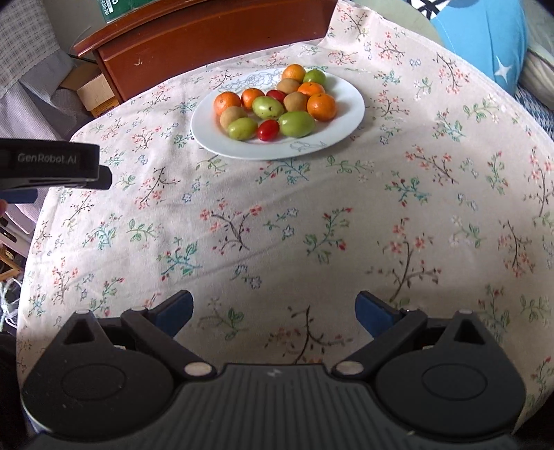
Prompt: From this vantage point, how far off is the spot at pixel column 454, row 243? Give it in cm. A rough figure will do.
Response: 17 centimeters

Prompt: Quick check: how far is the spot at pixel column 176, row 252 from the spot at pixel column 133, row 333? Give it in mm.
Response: 143 millimeters

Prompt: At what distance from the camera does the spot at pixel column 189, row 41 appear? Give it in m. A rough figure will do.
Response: 0.33 meters

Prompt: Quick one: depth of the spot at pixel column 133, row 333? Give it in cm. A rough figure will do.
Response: 7 centimeters

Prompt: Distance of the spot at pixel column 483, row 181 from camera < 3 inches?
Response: No

